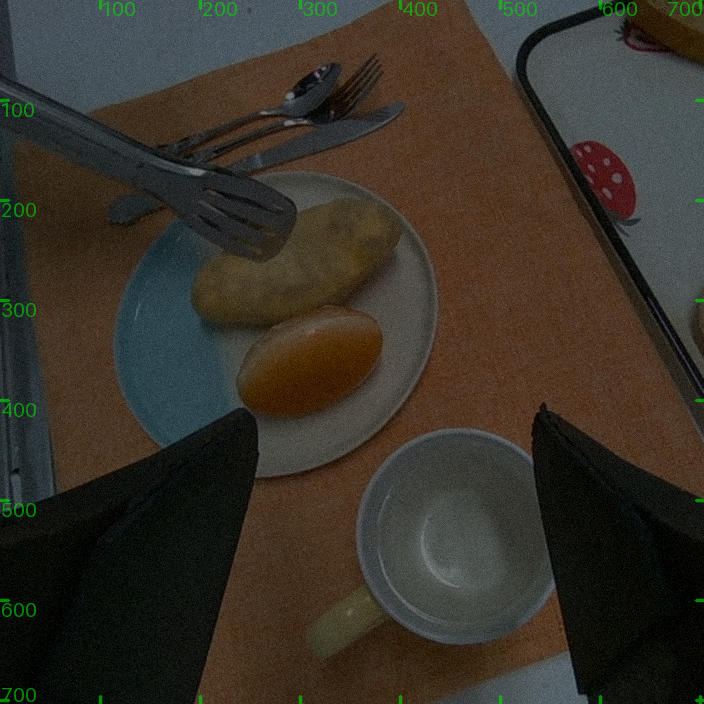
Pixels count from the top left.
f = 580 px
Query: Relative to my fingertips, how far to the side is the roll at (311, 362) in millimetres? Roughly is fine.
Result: Left by 51 mm.
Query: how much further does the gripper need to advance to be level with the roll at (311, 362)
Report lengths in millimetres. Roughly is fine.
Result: ~109 mm.
